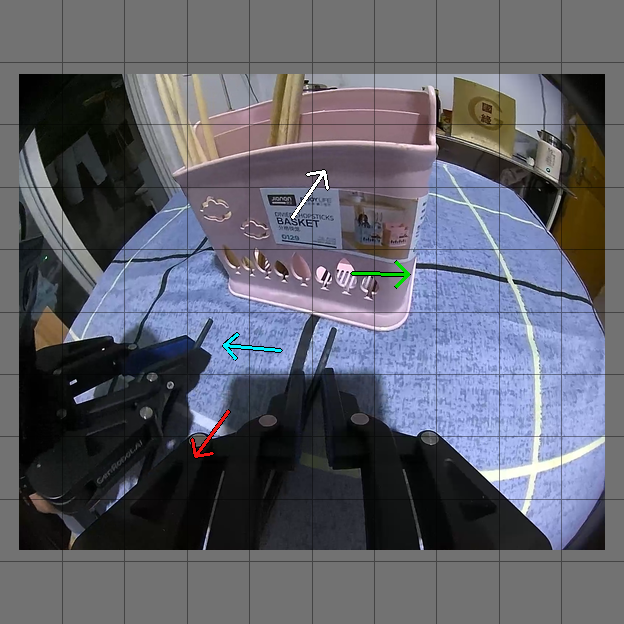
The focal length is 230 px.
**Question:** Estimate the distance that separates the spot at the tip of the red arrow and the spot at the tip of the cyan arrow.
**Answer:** 99 mm

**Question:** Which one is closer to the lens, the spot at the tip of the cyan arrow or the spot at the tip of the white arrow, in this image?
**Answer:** the spot at the tip of the white arrow

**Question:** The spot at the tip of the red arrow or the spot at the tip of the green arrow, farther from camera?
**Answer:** the spot at the tip of the green arrow

